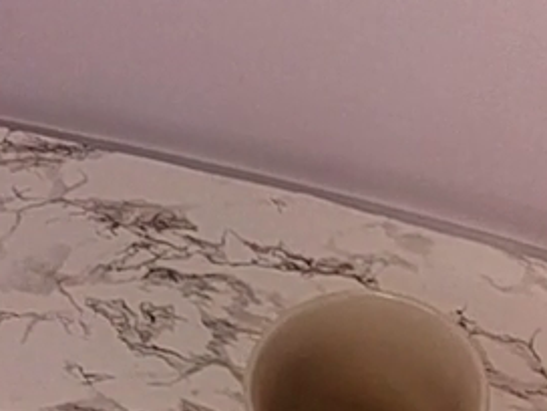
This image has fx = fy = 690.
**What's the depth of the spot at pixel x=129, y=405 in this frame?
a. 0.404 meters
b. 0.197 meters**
a

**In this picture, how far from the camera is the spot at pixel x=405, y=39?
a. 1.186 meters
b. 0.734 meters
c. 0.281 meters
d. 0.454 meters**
d

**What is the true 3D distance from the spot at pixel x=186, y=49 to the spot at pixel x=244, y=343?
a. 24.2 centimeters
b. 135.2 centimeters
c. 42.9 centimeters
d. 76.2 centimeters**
a

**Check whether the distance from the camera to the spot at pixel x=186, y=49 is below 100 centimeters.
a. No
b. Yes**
b

